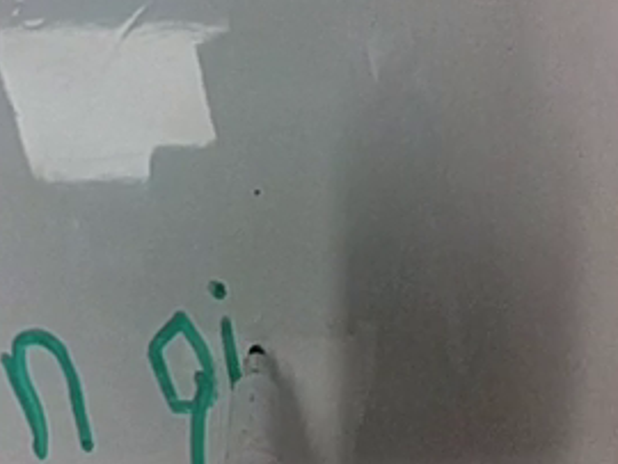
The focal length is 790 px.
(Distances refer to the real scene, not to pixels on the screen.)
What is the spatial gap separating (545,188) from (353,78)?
1.68 inches

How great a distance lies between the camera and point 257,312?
15.3 centimetres

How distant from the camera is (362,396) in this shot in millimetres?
159

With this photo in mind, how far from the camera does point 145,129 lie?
0.464ft

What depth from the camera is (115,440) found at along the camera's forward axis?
0.528ft

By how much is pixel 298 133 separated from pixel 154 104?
0.027m

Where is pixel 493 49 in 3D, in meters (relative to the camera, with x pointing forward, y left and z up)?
(0.138, -0.034, 0.033)

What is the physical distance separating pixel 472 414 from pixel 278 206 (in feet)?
0.198

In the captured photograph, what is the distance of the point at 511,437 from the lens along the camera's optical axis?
16.2 cm

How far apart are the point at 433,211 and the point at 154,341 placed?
0.060 meters

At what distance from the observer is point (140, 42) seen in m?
0.136

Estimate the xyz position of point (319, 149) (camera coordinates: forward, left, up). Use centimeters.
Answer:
(14.3, -0.2, 1.5)

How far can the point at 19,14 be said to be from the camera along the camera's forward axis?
0.440 ft

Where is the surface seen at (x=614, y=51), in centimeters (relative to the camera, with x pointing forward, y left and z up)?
(13.9, -5.8, 3.3)

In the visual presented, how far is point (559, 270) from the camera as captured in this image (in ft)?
0.498

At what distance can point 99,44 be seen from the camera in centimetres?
13.6

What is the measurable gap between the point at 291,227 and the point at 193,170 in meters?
0.021
